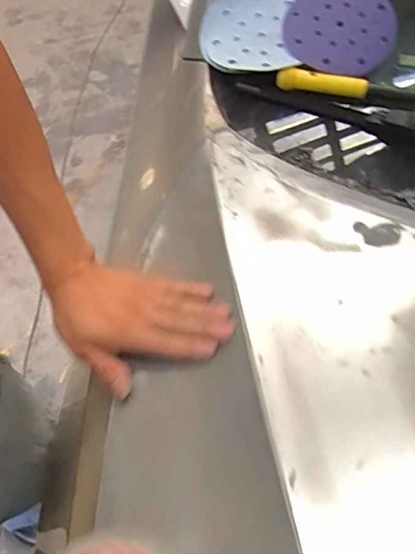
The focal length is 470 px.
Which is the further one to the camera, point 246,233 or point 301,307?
point 246,233

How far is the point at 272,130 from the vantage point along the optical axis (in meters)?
0.652

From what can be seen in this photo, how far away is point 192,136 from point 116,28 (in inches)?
78.48

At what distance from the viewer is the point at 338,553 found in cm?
33.4

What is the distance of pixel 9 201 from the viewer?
17.00 inches

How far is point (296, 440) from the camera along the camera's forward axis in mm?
374

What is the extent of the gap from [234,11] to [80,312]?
44.0cm

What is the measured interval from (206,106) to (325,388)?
38.1 centimetres

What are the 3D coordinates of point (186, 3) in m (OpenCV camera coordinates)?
(-0.034, -0.427, 0.709)

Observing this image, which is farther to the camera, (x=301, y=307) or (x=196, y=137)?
(x=196, y=137)

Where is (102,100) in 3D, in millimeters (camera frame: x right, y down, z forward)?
(-454, -765, 1998)

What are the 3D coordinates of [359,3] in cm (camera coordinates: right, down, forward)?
(19.5, -35.1, 57.9)

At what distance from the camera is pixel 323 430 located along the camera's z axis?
1.235 ft

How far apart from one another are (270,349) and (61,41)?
7.724 ft

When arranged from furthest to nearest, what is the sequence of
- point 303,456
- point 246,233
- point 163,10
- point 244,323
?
1. point 163,10
2. point 246,233
3. point 244,323
4. point 303,456

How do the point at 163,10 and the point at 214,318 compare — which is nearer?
the point at 214,318

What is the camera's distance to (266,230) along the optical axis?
0.485 meters

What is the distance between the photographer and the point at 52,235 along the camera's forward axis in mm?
434

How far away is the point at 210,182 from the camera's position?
0.533m

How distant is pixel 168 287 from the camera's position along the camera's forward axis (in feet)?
1.549

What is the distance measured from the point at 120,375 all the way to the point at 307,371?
0.170m

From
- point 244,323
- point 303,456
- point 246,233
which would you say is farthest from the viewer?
point 246,233

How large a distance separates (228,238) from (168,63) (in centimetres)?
42.0
